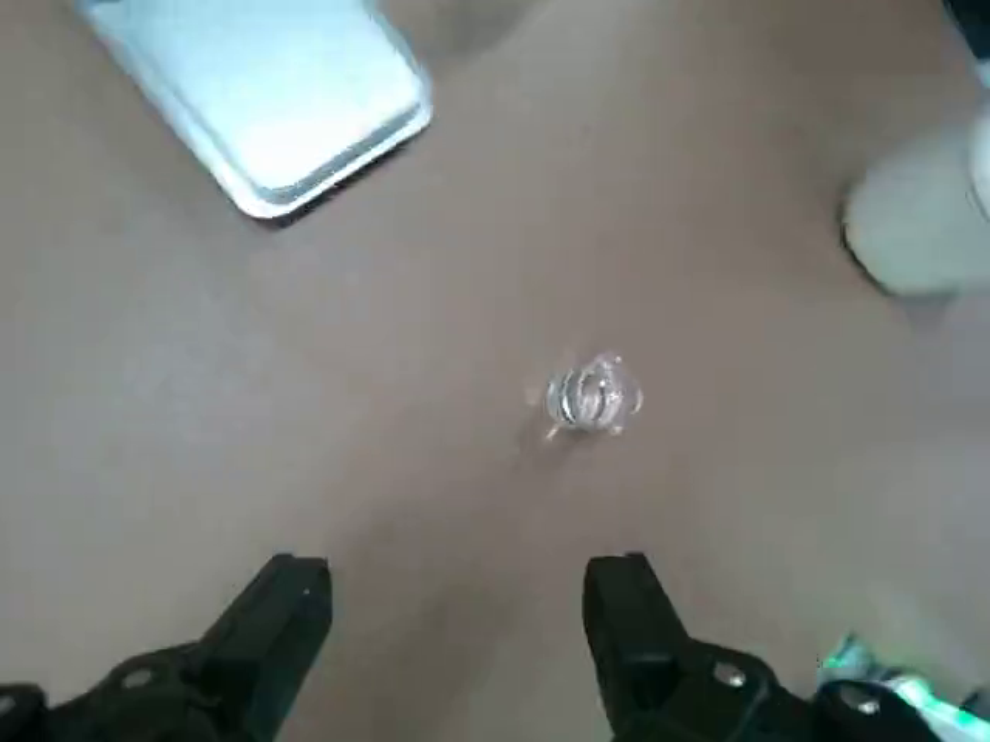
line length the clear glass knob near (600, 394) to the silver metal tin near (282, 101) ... 0.300 metres
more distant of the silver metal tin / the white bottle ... the white bottle
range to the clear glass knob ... 0.465 metres
